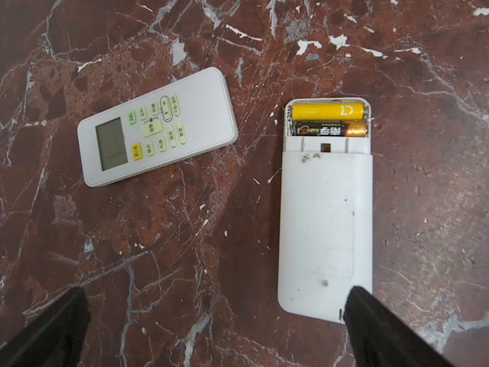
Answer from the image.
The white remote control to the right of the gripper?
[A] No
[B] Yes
[A]

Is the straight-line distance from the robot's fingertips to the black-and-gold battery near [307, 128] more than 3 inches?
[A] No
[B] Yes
[B]

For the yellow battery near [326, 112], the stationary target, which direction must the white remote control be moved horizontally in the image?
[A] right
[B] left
[A]

